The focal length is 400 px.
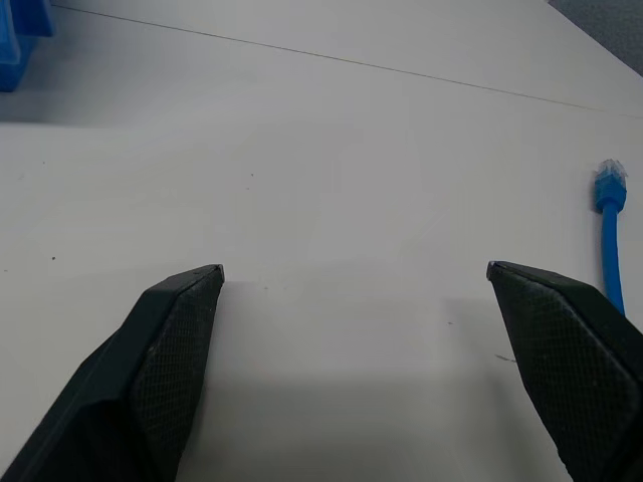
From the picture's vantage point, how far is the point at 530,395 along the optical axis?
8.3 centimetres

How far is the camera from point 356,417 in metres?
0.10

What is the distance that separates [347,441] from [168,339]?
54 mm

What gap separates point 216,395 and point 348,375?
0.115 feet

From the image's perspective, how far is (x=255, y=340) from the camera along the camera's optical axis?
108 mm

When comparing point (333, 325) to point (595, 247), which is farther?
point (595, 247)

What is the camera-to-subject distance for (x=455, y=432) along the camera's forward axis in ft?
0.33

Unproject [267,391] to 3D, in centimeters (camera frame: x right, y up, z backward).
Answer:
(-1.2, -3.8, -10.0)

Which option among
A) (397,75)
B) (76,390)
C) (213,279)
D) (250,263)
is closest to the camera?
(76,390)

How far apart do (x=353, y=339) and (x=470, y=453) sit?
0.04m

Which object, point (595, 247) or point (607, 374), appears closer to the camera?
point (607, 374)

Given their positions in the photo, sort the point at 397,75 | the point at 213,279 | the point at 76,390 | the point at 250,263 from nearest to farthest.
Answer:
1. the point at 76,390
2. the point at 213,279
3. the point at 250,263
4. the point at 397,75

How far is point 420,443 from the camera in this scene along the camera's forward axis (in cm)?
9.9

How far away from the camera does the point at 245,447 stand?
0.293 ft

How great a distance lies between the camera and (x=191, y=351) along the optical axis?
3.02 inches

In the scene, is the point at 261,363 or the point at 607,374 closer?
the point at 607,374

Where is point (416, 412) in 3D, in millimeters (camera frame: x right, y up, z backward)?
(26, -45, -104)

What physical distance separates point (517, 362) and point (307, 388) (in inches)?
2.00

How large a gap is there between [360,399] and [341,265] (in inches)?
1.75

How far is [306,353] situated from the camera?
0.11 metres

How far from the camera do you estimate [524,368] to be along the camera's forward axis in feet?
0.28

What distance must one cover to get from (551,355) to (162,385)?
70 mm

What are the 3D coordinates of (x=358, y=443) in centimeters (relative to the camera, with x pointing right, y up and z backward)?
(1.0, -5.0, -9.7)
